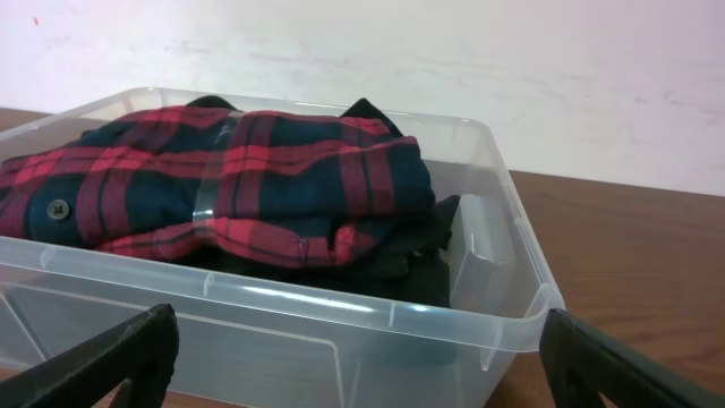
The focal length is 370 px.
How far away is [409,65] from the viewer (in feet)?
1.772

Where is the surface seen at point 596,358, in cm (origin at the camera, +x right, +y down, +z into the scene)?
(4.8, 3.2, 7.4)

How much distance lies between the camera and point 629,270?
38.8 cm

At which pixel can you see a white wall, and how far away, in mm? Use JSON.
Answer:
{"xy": [476, 57], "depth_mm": 520}

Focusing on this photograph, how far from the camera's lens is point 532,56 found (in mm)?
507

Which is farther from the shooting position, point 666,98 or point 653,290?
point 666,98

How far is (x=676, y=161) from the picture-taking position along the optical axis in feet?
1.785

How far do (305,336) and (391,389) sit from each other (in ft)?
0.196

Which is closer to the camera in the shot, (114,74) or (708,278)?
(708,278)

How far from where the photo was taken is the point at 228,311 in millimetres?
166

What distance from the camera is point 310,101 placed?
0.595 m

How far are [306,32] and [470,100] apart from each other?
265 mm

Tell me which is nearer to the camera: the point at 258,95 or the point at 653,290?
the point at 653,290

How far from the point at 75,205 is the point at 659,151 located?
700 mm

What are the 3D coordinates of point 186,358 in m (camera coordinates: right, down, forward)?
(-0.102, 0.092, 0.215)

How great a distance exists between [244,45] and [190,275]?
504mm

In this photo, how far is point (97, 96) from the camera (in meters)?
0.667

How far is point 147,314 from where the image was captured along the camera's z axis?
84 millimetres
